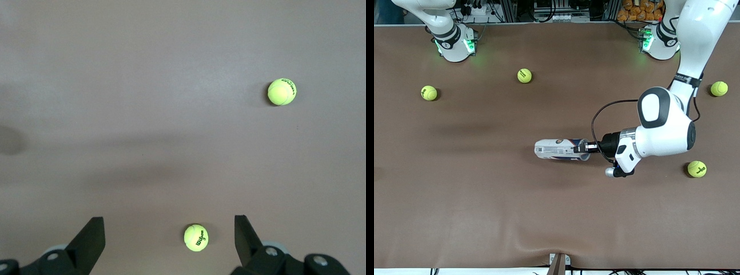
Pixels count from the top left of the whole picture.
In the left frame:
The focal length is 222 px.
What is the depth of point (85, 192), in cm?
63.3
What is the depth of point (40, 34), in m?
0.566
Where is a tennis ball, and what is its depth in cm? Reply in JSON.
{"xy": [196, 237], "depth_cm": 59.3}
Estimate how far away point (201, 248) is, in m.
0.596
